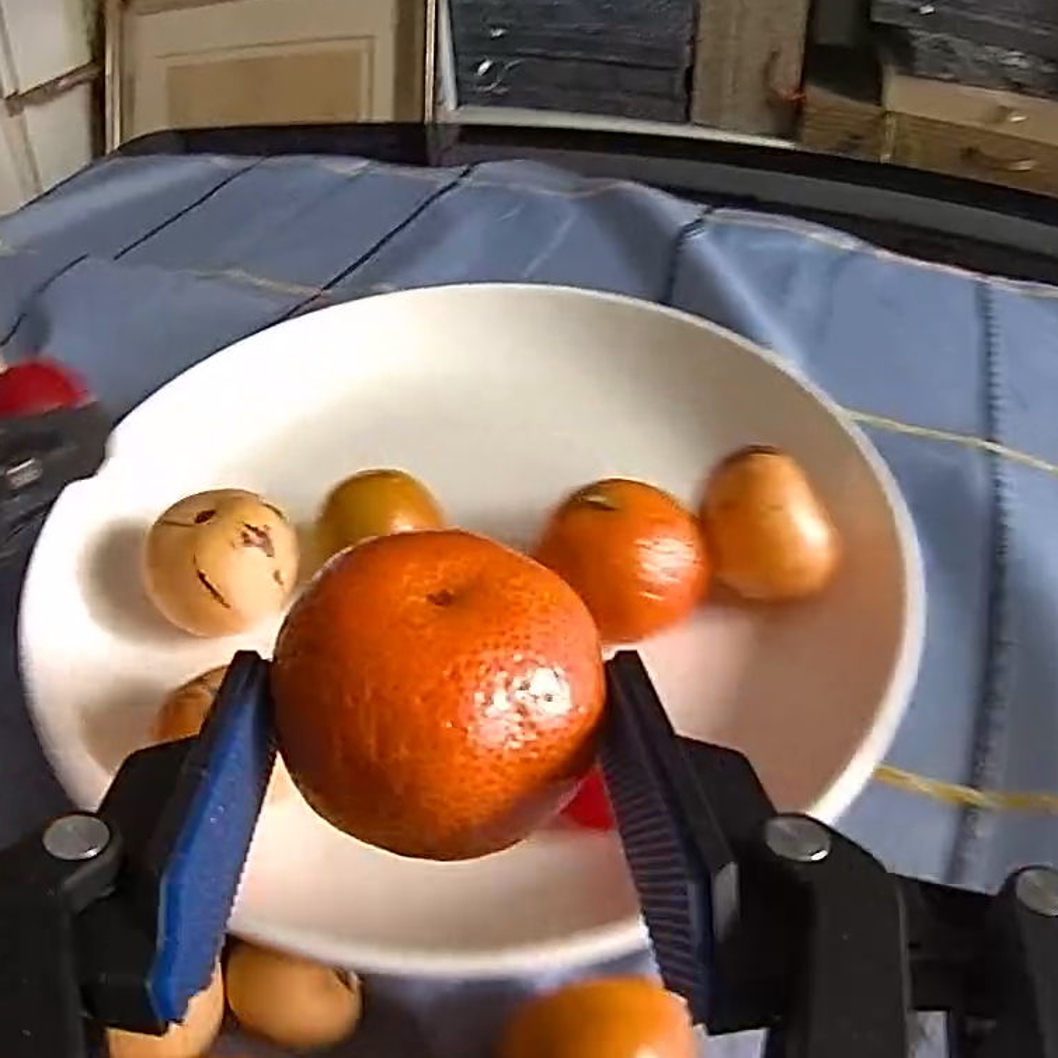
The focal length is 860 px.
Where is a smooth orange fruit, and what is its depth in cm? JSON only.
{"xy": [434, 679], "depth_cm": 10.2}
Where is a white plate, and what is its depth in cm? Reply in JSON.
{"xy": [512, 394], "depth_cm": 32.3}
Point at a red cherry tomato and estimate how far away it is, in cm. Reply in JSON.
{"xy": [28, 389], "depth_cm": 21.4}
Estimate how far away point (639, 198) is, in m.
0.464
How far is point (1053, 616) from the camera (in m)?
0.223
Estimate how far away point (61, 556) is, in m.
0.248
